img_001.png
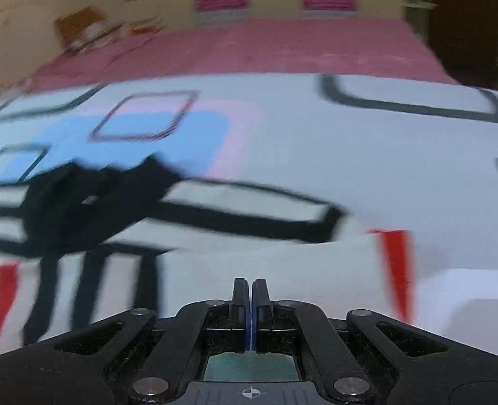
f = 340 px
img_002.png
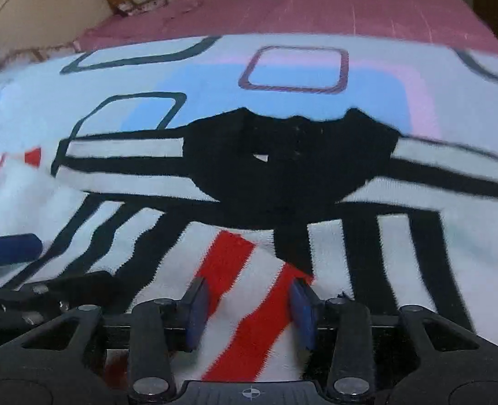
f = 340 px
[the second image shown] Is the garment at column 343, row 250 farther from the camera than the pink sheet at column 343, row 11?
No
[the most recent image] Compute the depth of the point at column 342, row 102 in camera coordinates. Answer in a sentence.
The picture puts the point at column 342, row 102 at a depth of 0.28 m.
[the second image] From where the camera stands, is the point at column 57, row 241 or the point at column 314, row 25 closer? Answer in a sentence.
Of the point at column 57, row 241 and the point at column 314, row 25, the shallower in depth is the point at column 57, row 241.
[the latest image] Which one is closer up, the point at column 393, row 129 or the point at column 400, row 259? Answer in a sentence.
Of the point at column 393, row 129 and the point at column 400, row 259, nearest the camera position is the point at column 400, row 259.
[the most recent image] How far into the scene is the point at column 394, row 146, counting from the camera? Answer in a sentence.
The point at column 394, row 146 is at a depth of 0.22 m.
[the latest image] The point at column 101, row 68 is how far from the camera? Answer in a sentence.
The point at column 101, row 68 is at a depth of 0.42 m.
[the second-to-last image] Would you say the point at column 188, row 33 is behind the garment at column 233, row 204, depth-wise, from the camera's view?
Yes
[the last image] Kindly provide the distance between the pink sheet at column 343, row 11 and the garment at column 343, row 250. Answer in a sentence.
The distance separating the pink sheet at column 343, row 11 and the garment at column 343, row 250 is roughly 1.33 m.
